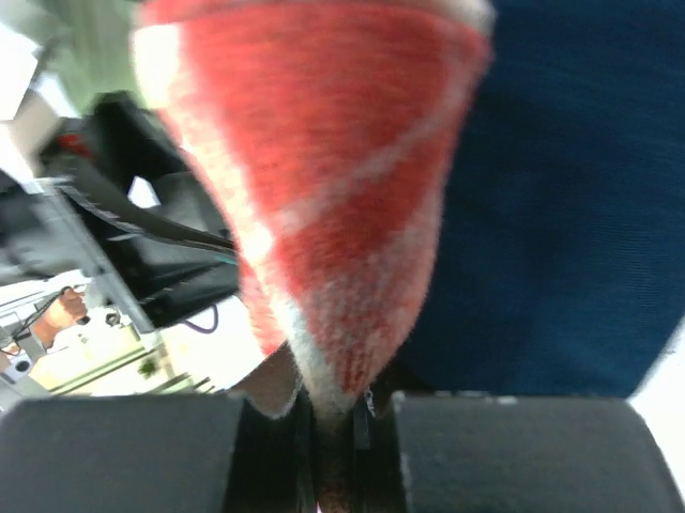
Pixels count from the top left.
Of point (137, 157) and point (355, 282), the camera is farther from point (137, 157).
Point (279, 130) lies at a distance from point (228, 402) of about 6.0 centimetres.
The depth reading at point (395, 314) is 8.9 centimetres.
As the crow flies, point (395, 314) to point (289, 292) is 2.3 centimetres.
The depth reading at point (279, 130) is 8.2 centimetres.
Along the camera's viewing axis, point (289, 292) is 8.3 centimetres out.
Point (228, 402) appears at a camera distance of 3.5 centimetres.
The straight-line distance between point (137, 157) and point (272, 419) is 26.3 centimetres.
